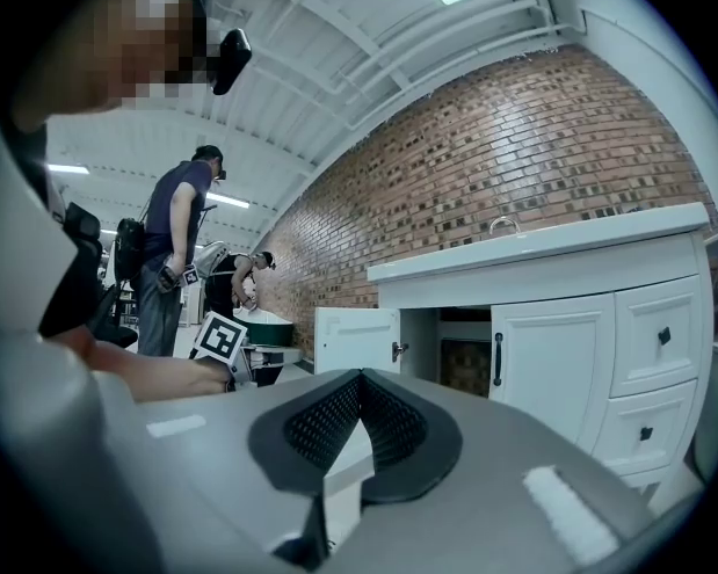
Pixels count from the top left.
Is the spot at pixel <372, 142> nearer the camera than the spot at pixel <441, 275> is?
=> no
From this vantage point, how far off is the spot at pixel <443, 180>? No need to be exact.
=> 86 centimetres
Give me the depth of the spot at pixel <357, 392>. No need to be exact.
=> 10 centimetres
Given the spot at pixel <227, 347> and the spot at pixel <461, 219>, return the one closer to the camera.
=> the spot at pixel <227, 347>
So how far away from us is the spot at pixel <299, 177> in this picture? No need to be exact.
=> 244 centimetres
